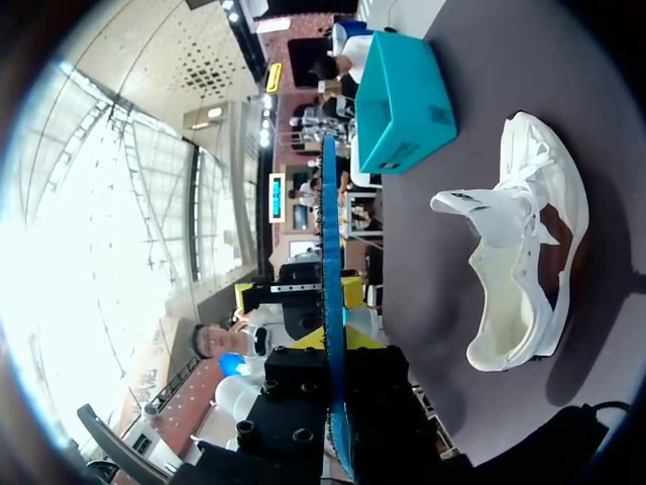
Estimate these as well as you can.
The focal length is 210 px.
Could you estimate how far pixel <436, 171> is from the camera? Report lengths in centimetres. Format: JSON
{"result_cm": 43.7}
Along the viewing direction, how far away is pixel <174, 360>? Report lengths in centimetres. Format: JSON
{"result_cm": 359.2}
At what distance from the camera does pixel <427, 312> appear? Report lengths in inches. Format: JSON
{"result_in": 20.1}
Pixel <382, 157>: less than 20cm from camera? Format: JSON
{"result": false}
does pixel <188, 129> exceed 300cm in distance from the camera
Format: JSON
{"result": true}
